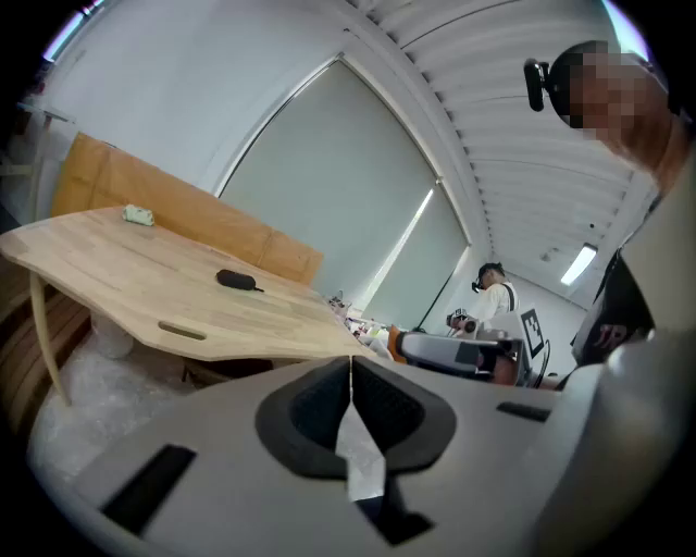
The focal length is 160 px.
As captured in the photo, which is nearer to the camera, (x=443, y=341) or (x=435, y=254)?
(x=443, y=341)

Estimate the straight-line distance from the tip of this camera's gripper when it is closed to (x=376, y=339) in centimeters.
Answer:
171.0

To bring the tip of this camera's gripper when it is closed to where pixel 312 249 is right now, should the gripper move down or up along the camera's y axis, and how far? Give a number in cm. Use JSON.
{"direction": "up", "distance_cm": 24.0}

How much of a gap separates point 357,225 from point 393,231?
1.526ft

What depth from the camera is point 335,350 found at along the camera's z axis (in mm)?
581

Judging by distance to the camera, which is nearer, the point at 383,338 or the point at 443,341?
the point at 443,341

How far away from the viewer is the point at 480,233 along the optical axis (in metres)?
2.422

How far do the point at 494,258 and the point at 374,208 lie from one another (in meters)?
3.313

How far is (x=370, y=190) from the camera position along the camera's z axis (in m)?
1.389

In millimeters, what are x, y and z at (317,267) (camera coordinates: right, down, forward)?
(-233, -66, 1197)

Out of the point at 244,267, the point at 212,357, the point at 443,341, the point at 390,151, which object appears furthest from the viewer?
the point at 390,151

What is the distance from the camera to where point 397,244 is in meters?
1.806

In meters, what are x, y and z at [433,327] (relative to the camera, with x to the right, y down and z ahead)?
(1.642, 1.010, 2.896)

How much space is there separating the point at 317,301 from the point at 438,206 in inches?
78.11

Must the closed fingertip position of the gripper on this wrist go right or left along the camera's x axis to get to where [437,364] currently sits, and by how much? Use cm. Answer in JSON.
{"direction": "right", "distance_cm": 6.7}

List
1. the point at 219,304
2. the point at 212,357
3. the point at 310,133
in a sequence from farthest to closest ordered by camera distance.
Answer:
1. the point at 310,133
2. the point at 219,304
3. the point at 212,357

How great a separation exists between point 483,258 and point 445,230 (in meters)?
1.790

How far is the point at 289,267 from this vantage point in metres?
1.074

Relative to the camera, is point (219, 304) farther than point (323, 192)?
No

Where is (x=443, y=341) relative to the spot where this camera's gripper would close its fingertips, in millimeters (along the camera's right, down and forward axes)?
(72, 2, 12)

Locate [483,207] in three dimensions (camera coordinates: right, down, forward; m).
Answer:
(2.070, -1.059, 1.992)

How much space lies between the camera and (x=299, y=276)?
44.83 inches

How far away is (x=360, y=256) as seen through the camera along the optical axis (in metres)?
1.628

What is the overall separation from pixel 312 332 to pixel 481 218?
2986 mm

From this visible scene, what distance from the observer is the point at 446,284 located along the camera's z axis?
112.16 inches

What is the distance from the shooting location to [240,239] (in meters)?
0.847

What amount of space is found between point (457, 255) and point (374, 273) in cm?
190.0
